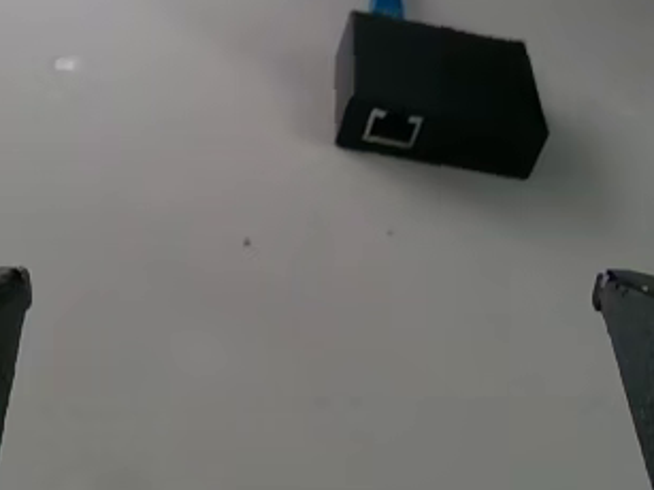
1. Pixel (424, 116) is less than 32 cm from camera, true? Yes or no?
yes
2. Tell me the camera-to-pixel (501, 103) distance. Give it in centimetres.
about 23.1 cm
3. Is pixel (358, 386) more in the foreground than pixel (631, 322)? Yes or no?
no
